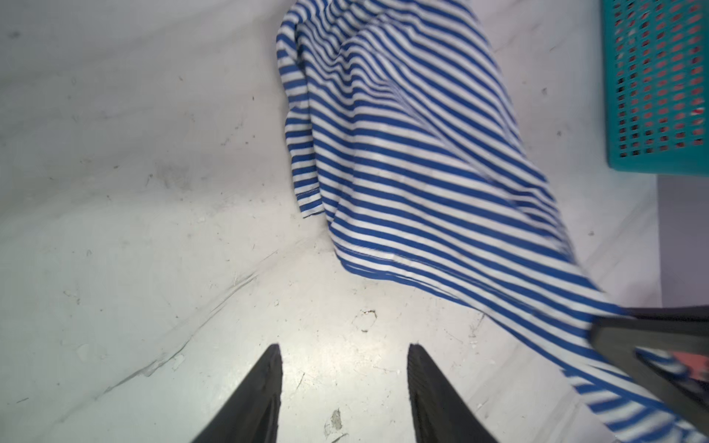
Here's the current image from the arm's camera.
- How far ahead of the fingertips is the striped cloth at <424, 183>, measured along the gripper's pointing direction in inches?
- About 3.8 inches
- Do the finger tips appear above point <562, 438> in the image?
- Yes
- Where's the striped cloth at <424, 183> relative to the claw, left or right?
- Right
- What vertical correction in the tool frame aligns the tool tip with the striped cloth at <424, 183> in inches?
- 1.3 inches up
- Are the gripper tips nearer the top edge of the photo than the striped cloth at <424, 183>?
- No
